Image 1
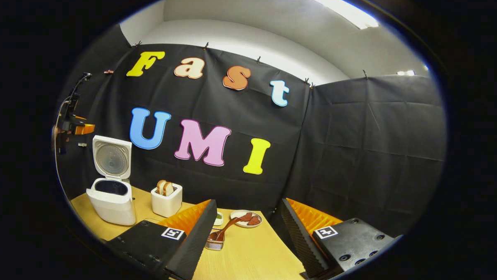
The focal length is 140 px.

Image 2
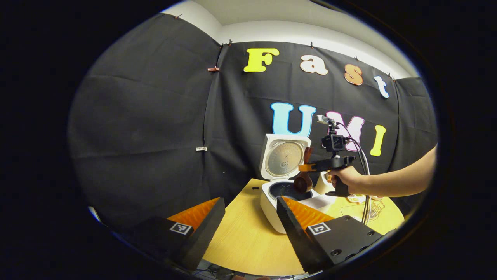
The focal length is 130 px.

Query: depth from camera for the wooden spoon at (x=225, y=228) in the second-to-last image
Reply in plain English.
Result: About 435 mm from the camera.
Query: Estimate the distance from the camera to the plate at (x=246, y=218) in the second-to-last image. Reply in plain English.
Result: 678 mm.
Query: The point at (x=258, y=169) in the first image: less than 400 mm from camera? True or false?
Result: false
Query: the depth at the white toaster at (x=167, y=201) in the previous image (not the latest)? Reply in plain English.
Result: Roughly 501 mm from the viewpoint.
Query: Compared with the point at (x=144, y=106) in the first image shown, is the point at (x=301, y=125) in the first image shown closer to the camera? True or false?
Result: false
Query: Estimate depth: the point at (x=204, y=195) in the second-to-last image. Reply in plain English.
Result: I'd estimate 869 mm.
